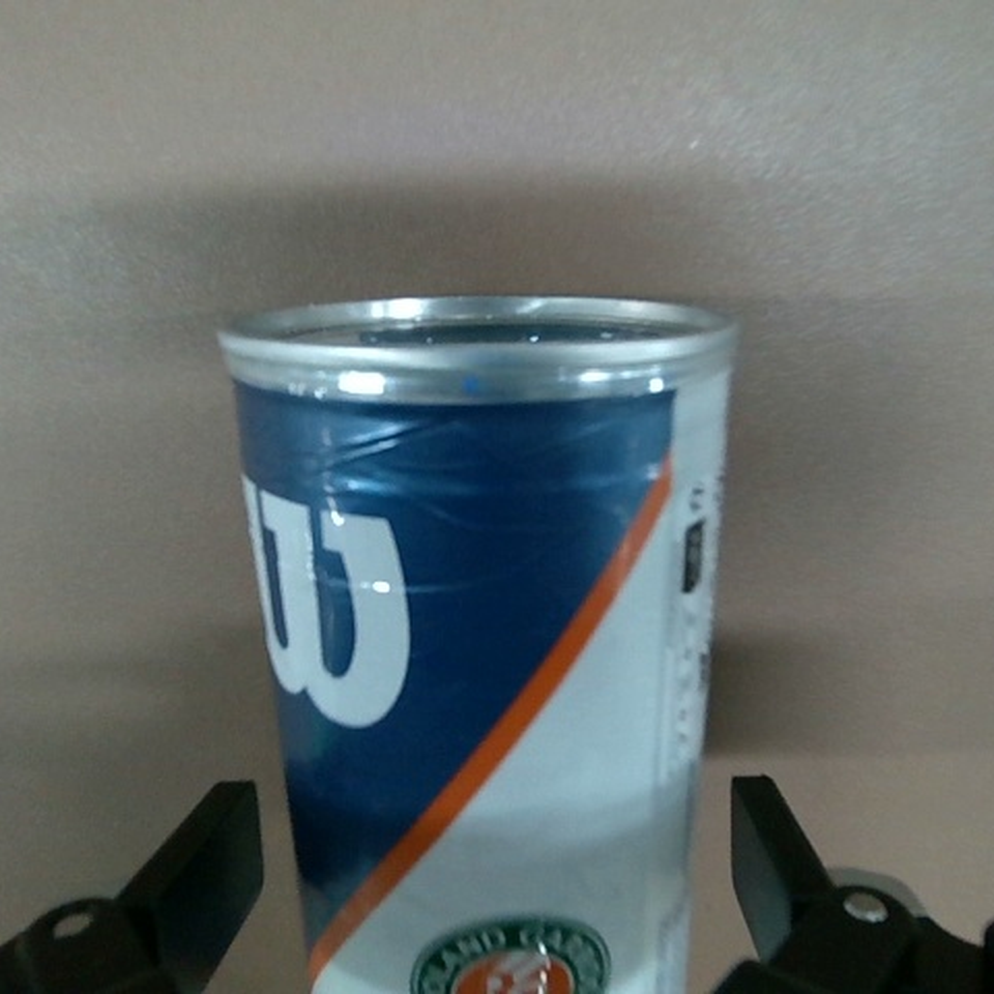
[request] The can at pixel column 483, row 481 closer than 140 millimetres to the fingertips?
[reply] yep
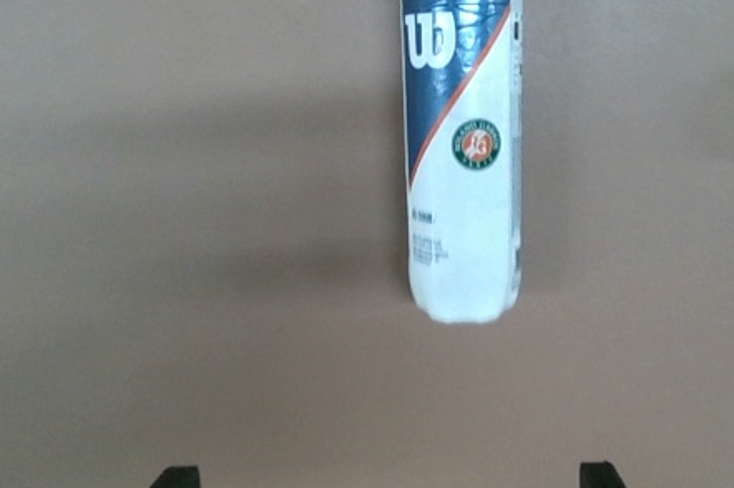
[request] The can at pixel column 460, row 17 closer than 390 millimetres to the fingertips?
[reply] yep
